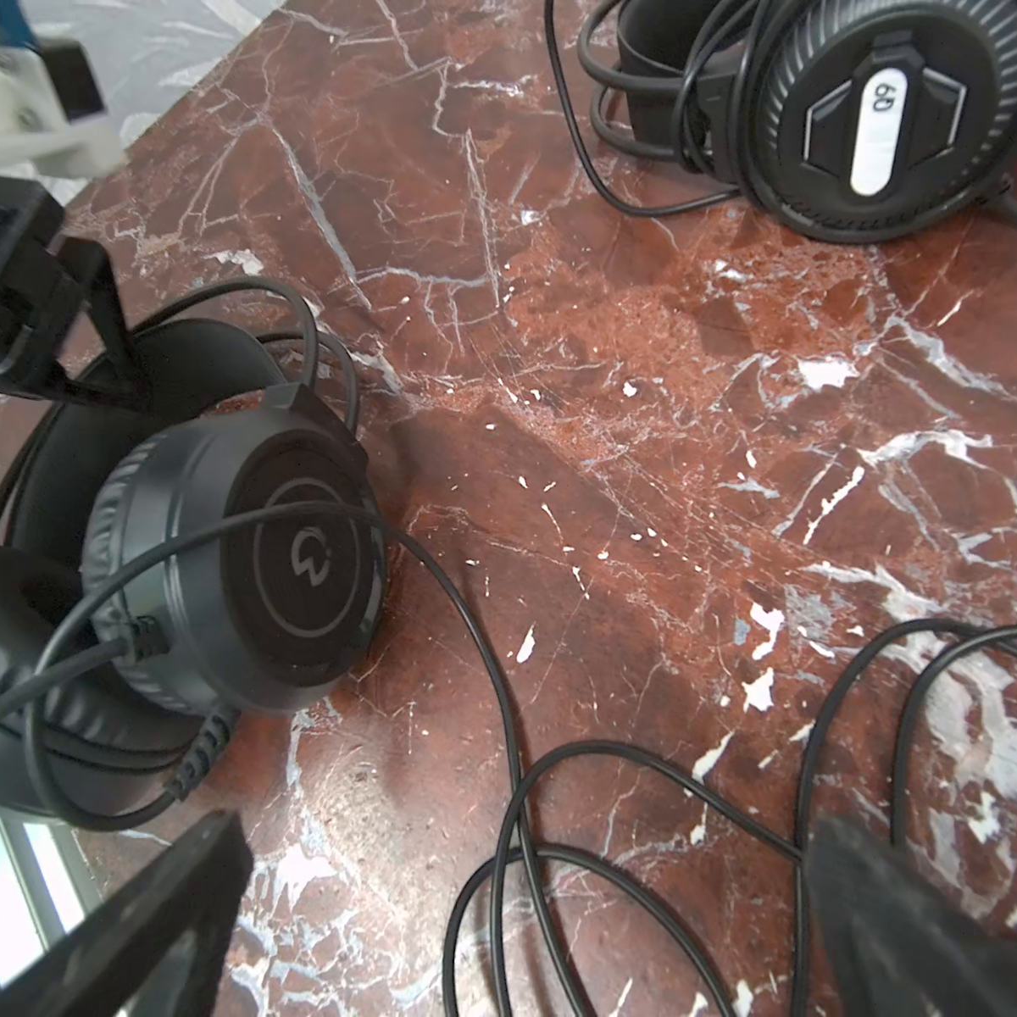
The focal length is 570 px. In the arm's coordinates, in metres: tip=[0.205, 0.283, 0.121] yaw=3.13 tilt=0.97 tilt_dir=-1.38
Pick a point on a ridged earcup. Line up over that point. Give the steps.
Ridged earcup: pixel (880, 114)
Going straight down, the gripper lands at: (605, 832)
Gap right in the image ≈ 0.118 m
Gap up in the image ≈ 0.201 m
Image right, in the arm's axes = (cos(yaw), sin(yaw)) = (cos(3.13), sin(3.13)) = (-1.000, 0.012)
Image up, in the arm's axes = (-sin(yaw), cos(yaw)) = (-0.012, -1.000)
Move = gap right · image right + gap up · image up = 0.118 · (-1.000, 0.012) + 0.201 · (-0.012, -1.000) = (-0.120, -0.200) m
Goal = tip + move = (0.205, 0.283) + (-0.120, -0.200) = (0.085, 0.083) m
Length of the move = √((-0.120)² + (-0.200)²) = 0.233 m
Lined up before moving (within 0.02 m)? 0.233 ≥ 0.02, so no
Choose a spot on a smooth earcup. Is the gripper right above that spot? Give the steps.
Smooth earcup: pixel (271, 563)
Going straight down, the gripper lands at: (605, 832)
Gap right in the image ≈ -0.091 m
Gap up in the image ≈ 0.072 m
Image right, in the arm's axes = (cos(yaw), sin(yaw)) = (cos(3.13), sin(3.13)) = (-1.000, 0.012)
Image up, in the arm's axes = (-sin(yaw), cos(yaw)) = (-0.012, -1.000)
Move = gap right · image right + gap up · image up = -0.091 · (-1.000, 0.012) + 0.072 · (-0.012, -1.000) = (0.090, -0.073) m
Goal = tip + move = (0.205, 0.283) + (0.090, -0.073) = (0.295, 0.210) m
Length of the move = √(0.090² + (-0.073)²) = 0.116 m
Lined up (within 0.02 m)? 0.116 ≥ 0.02, so no
